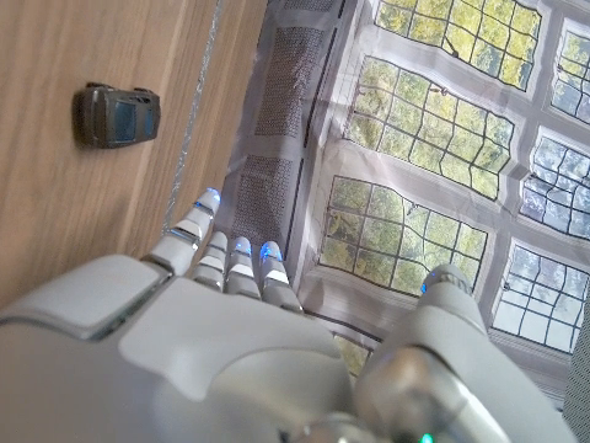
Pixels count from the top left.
camera to the USB stick at [118, 116] distance pls
Tell me briefly.
About 14.2 cm.
camera to the spot at pixel [585, 139] distance pls
Tell me briefly.
About 64.2 cm.
camera to the spot at pixel [348, 214] distance pls
Tell me briefly.
About 52.1 cm.
camera to the spot at pixel [422, 25] distance pls
Tell me briefly.
About 57.2 cm.
camera to the spot at pixel [580, 315] distance pls
Tell me briefly.
About 62.7 cm.
